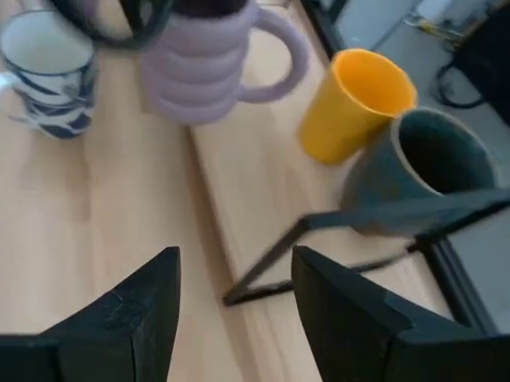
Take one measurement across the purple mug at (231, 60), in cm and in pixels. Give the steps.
Actual span ~ 13.2 cm
Endpoints: (142, 77), (307, 47)
Apparent span = sqrt((307 - 142)**2 + (77 - 47)**2) = 168 px
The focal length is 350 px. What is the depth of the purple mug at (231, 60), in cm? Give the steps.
Depth = focal length * actual span / apparent span = 350 * 13.2 / 168 = 27.5 cm
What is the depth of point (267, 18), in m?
0.251
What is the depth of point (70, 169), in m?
0.384
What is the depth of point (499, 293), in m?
1.428
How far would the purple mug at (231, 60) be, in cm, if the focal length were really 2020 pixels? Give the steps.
Depth = focal length * actual span / apparent span = 2020 * 13.2 / 168 = 158.7 cm
